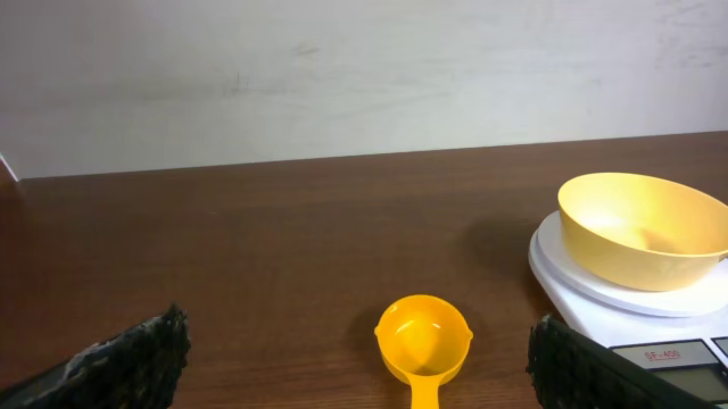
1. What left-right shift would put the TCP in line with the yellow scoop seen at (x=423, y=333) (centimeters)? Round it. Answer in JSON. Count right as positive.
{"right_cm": 5}
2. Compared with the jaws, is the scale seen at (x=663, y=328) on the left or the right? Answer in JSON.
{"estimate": "right"}
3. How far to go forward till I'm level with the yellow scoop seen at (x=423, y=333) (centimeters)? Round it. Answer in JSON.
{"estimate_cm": 14}
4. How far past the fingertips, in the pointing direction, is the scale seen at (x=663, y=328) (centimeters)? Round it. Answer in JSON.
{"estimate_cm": 13}
